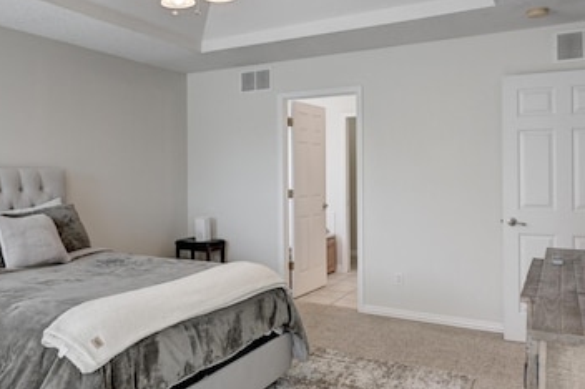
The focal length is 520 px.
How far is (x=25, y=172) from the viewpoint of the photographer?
387 cm

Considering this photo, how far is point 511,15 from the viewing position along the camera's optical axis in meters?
3.90

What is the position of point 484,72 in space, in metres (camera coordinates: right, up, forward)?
(1.57, 1.02, 4.45)

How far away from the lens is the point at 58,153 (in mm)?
4302

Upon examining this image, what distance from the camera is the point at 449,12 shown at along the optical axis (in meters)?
3.78

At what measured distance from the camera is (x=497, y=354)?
396 centimetres

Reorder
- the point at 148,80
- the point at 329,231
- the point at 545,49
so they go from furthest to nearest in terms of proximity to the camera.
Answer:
the point at 329,231 → the point at 148,80 → the point at 545,49

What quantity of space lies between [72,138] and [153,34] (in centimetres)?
118

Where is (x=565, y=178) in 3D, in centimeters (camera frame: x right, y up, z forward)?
(203, 13, 413)

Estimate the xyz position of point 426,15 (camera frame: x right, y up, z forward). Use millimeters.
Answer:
(962, 1310, 3858)

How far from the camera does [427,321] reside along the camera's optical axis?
476 centimetres

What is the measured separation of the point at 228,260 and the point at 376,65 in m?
2.58

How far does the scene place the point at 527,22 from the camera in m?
4.11

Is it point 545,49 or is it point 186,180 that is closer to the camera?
point 545,49

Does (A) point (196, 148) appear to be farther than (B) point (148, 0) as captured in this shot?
Yes

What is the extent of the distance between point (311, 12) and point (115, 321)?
3048 millimetres

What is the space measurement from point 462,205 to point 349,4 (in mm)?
1931

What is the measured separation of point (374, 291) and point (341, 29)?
240 centimetres

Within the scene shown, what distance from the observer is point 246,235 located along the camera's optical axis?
5.60 metres

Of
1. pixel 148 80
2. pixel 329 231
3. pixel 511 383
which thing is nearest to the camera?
pixel 511 383

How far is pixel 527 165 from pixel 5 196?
4006 mm

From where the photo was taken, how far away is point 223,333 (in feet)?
8.71

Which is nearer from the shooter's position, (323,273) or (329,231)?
(323,273)
